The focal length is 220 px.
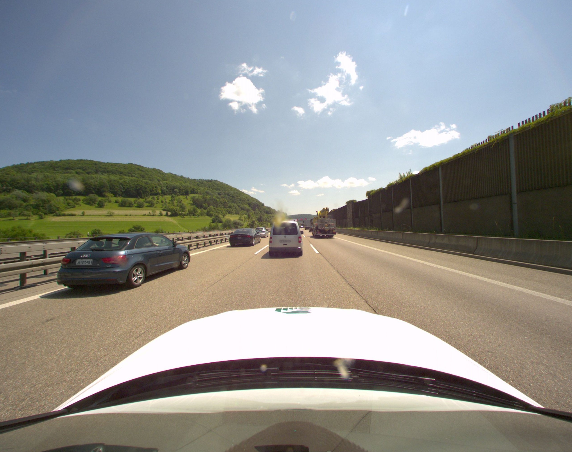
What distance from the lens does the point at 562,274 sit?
6.21 m

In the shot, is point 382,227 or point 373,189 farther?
point 373,189

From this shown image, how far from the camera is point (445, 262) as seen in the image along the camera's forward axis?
8420 mm

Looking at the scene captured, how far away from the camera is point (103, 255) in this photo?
5.04m

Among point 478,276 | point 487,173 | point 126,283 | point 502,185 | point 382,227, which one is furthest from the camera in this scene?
point 382,227

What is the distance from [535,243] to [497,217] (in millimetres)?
4175

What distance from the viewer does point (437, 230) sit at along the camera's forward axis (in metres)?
15.7

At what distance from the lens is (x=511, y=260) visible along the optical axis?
7990 mm

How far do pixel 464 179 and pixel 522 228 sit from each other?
14.3ft

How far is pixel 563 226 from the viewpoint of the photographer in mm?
8222

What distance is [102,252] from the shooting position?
5.08 metres

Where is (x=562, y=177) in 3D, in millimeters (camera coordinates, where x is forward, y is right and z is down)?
(8193, 10681, -1828)

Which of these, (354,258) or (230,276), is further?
(354,258)

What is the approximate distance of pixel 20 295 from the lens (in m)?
5.42

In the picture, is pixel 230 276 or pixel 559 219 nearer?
pixel 230 276

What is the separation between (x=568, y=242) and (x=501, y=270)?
6.49 feet

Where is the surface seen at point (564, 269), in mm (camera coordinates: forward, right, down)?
(6358, 8319, 1294)

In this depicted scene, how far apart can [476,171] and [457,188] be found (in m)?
1.69

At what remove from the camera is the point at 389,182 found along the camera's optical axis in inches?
1010

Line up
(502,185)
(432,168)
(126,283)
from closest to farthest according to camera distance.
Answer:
(126,283), (502,185), (432,168)

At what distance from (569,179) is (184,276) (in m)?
14.3

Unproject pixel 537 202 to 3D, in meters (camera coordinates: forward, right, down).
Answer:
(9.05, 10.71, -1.00)

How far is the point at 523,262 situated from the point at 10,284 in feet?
54.6
